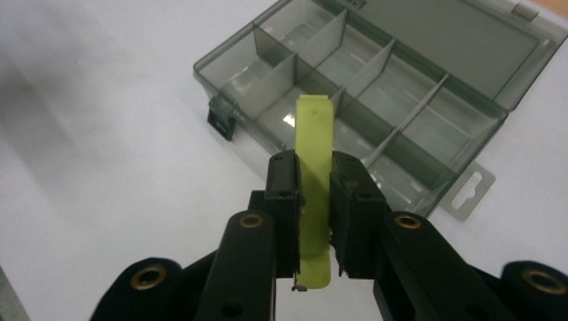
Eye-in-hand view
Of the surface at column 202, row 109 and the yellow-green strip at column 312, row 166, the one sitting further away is the surface at column 202, row 109.
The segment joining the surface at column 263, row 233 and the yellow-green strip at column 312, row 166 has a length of 3.1 cm.
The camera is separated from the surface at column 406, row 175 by 22.4 cm.
